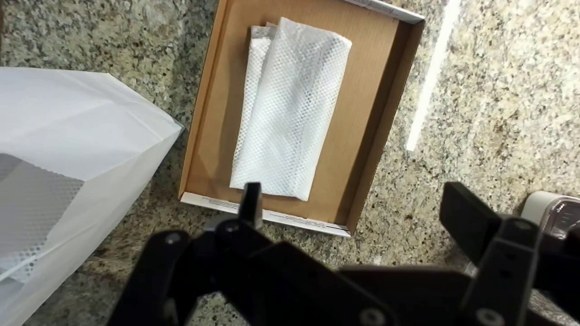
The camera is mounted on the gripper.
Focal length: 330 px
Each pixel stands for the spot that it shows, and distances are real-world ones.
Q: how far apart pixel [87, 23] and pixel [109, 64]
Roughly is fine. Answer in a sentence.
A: Pixel [87, 23] and pixel [109, 64] are 66 millimeters apart.
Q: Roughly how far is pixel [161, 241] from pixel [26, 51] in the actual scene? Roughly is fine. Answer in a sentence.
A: The distance of pixel [161, 241] from pixel [26, 51] is about 583 millimeters.
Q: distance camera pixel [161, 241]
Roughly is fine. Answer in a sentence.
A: The camera sees pixel [161, 241] at a depth of 104 millimeters.
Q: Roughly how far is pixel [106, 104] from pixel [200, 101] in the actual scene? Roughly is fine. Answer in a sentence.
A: Measured in 3D, the distance from pixel [106, 104] to pixel [200, 101] is 174 millimeters.
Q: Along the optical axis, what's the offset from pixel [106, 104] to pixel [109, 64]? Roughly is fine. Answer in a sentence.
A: Relative to pixel [106, 104], pixel [109, 64] is further back by 144 millimeters.
